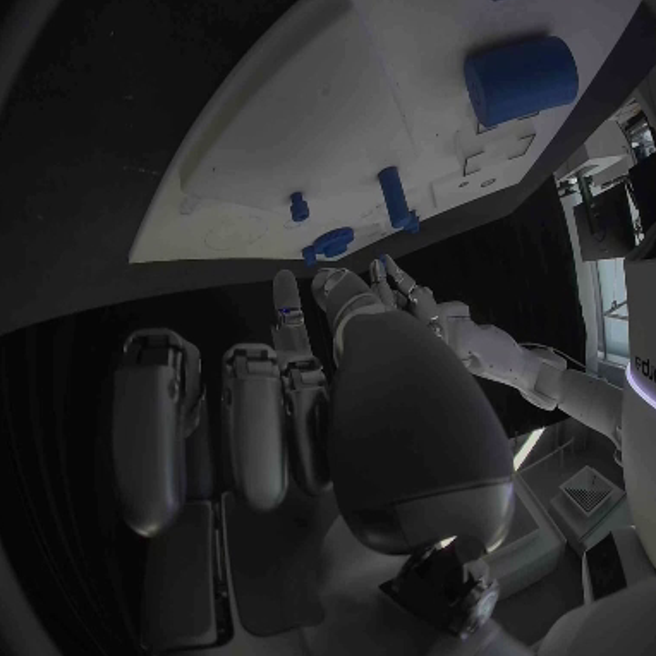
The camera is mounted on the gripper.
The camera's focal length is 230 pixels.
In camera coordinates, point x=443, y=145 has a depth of 162 mm.
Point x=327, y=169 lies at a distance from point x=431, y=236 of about 507 mm.
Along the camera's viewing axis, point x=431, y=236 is 551 mm out.
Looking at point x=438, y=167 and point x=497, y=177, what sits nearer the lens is point x=438, y=167.
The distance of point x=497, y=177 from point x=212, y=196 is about 337 mm.
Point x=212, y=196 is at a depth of 117 mm.
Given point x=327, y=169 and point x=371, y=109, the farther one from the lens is point x=327, y=169.
